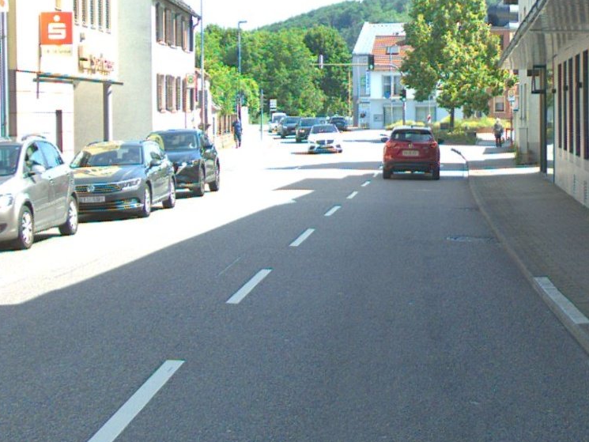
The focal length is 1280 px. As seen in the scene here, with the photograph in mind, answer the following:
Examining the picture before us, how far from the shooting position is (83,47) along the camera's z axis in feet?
122

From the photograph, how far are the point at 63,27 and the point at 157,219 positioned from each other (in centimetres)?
1076

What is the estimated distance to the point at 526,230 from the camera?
19.3 m

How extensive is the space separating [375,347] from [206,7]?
172ft

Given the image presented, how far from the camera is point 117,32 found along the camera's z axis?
138ft

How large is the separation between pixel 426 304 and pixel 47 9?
23.8 m

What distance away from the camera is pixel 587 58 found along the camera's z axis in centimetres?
2415

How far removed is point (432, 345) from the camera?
9.56 meters

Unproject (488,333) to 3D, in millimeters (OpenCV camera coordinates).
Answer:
(1557, 861, 10222)

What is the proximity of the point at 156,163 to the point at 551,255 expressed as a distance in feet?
41.0

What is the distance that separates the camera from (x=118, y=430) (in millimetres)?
6846

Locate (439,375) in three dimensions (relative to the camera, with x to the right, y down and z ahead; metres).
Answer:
(0.96, 0.97, 8.43)

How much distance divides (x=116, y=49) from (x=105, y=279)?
95.4ft

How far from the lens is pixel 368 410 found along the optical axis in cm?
730

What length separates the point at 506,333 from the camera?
10.2m

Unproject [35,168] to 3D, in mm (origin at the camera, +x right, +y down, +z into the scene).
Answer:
(-3890, -770, 19722)

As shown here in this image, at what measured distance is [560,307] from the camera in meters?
11.3

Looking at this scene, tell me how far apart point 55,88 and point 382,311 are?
24.6m
